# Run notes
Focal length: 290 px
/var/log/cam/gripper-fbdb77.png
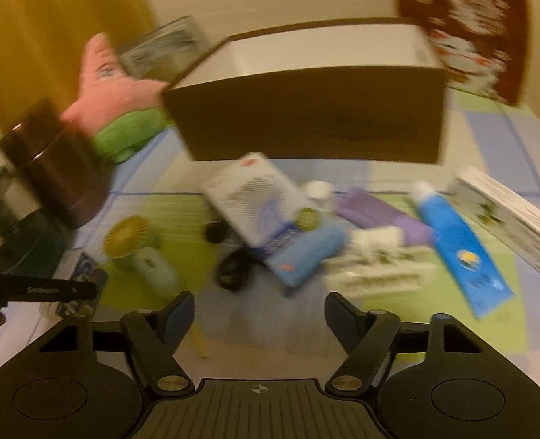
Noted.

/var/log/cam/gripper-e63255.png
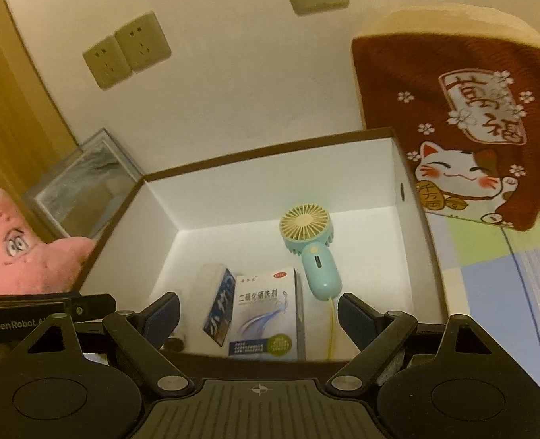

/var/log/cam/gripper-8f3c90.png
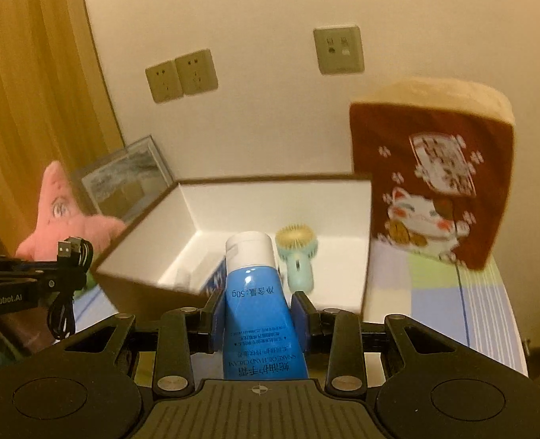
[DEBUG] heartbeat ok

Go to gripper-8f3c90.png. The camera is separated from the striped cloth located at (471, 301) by 32.0 cm.
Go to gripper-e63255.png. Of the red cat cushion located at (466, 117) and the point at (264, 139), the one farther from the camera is the point at (264, 139).
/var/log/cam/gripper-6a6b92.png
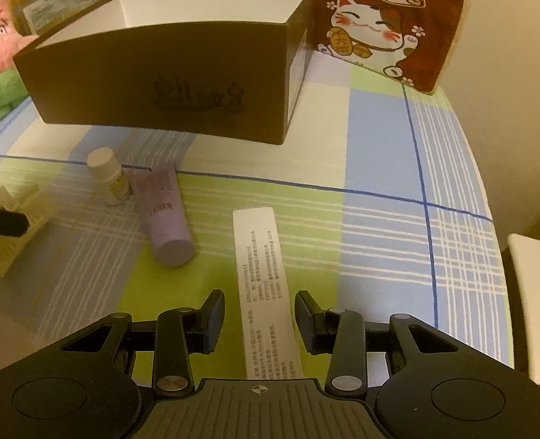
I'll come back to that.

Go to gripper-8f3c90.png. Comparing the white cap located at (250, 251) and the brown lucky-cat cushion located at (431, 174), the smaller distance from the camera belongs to the white cap.
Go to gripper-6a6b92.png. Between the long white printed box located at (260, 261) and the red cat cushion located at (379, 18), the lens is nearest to the long white printed box.
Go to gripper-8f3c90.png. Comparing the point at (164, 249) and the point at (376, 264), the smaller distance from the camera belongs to the point at (376, 264).
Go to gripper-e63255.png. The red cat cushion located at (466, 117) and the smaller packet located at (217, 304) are 31.5 cm apart.
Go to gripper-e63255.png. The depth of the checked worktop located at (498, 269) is 25.4 cm.
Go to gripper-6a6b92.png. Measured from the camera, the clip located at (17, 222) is 16.0 cm away.
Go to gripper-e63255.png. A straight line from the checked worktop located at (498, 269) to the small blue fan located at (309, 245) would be 22.4 cm long.
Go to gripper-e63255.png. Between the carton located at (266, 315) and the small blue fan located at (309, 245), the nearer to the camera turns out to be the carton.
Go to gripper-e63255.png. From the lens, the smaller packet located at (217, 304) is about 28.3 cm away.
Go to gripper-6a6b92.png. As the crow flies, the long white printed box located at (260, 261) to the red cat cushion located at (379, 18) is 36.0 cm.
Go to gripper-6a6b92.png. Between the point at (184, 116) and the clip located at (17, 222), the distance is 18.0 cm.
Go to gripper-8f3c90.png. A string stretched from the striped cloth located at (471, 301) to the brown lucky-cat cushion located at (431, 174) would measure 17.8 cm.
